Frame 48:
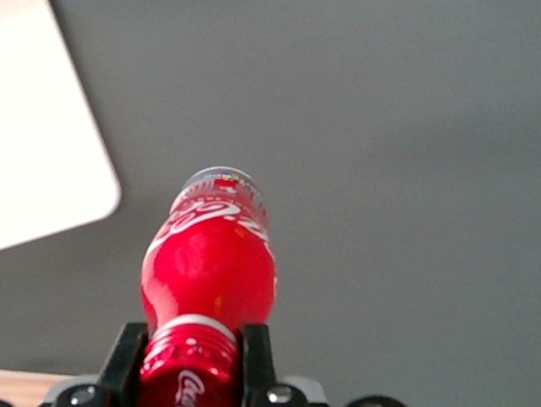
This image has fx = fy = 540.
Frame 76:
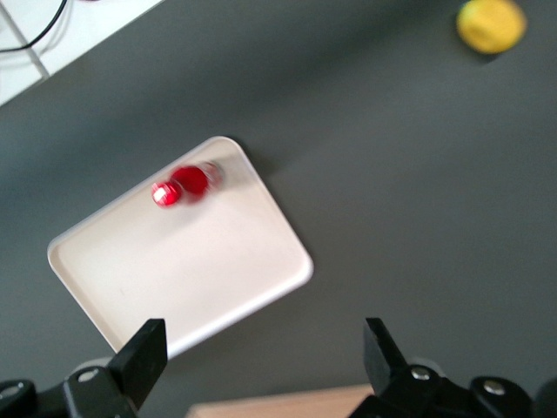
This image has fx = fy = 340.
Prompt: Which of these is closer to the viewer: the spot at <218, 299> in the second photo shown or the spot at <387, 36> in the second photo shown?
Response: spot at <387, 36> in the second photo shown

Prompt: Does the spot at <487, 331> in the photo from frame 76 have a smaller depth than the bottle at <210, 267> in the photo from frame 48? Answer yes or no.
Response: No.

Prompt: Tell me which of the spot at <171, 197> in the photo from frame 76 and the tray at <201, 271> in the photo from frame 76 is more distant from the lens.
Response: tray at <201, 271> in the photo from frame 76

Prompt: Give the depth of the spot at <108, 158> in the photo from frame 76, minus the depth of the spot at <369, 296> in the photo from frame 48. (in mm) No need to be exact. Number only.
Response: -96

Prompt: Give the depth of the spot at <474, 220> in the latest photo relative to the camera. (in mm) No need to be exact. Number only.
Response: 518

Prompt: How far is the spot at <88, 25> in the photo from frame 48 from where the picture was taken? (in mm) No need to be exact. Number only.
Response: 504

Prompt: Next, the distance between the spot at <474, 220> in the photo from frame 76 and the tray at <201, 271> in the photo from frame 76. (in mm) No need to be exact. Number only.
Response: 438

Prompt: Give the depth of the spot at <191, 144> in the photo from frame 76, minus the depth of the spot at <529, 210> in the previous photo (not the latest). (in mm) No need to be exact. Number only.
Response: -84

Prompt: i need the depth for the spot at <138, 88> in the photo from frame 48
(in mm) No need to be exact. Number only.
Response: 526

